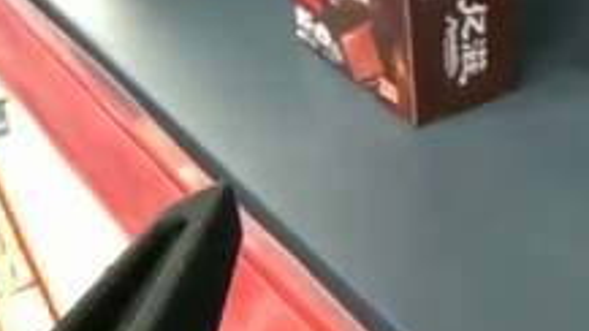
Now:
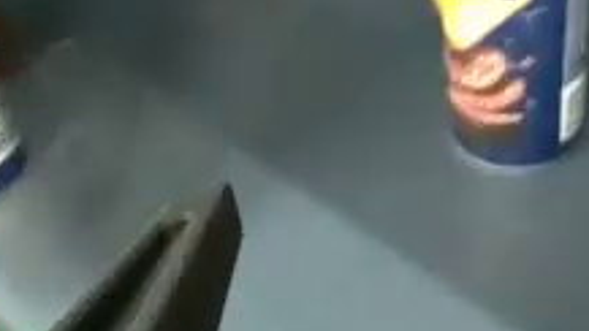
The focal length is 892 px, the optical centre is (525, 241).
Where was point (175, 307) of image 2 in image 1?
on the gripper
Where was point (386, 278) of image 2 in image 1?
out of view
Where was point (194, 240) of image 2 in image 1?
on the gripper
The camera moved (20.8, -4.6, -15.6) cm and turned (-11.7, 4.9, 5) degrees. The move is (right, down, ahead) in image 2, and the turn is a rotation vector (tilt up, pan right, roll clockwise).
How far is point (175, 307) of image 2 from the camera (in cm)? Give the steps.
Match in image 1: it moves with the camera, so can't triangulate
Estimated depth ≈ 10.0 cm
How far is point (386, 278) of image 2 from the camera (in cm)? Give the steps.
Match in image 1: out of view, so can't triangulate
Estimated depth ≈ 41.2 cm
